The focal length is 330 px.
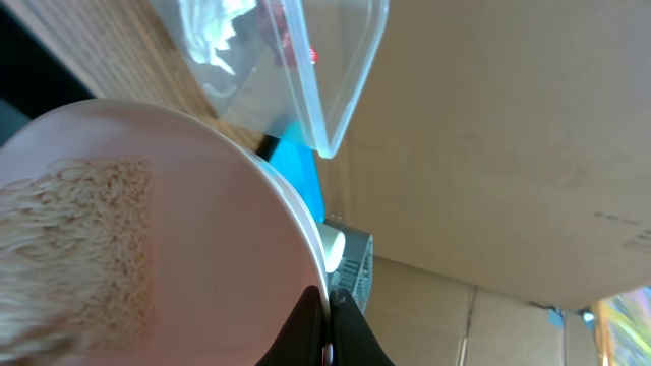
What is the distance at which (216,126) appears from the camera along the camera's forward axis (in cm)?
27.2

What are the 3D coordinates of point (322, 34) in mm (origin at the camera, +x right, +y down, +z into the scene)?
(-4, -146, 320)

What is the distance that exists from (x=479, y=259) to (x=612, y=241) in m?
0.358

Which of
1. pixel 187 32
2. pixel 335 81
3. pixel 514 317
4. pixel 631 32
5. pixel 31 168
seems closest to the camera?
pixel 31 168

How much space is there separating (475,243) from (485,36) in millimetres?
656

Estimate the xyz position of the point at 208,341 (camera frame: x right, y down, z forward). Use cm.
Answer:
(-4.4, 5.9, 12.3)

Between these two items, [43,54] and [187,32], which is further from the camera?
[187,32]

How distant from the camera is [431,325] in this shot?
116.0 centimetres

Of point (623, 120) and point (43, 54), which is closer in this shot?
point (43, 54)

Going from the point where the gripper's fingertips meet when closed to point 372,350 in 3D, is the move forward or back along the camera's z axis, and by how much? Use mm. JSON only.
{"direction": "back", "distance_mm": 36}

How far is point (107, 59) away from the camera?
170 millimetres

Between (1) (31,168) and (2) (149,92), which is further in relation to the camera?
(2) (149,92)

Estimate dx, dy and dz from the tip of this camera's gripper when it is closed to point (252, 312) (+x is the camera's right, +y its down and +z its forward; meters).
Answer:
(-0.026, 0.013, 0.024)

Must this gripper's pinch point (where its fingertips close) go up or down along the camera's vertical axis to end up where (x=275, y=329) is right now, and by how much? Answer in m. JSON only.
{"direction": "down", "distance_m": 0.019}

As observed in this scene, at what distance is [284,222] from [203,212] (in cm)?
3.0

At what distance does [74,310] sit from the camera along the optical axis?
0.111 metres

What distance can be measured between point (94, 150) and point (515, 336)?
1.371 m

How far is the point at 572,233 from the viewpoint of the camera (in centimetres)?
74.9

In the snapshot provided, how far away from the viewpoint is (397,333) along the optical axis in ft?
3.795

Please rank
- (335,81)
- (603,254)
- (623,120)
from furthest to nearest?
(603,254), (623,120), (335,81)

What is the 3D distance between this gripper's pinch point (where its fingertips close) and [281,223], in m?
0.031

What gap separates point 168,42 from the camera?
204 mm

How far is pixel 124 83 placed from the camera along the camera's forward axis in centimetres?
18.2

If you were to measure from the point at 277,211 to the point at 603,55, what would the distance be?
0.508 metres

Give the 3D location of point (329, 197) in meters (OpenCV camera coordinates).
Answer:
(0.004, 0.028, 0.683)

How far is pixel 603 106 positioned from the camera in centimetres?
47.2

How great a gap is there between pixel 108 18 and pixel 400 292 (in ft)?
4.012
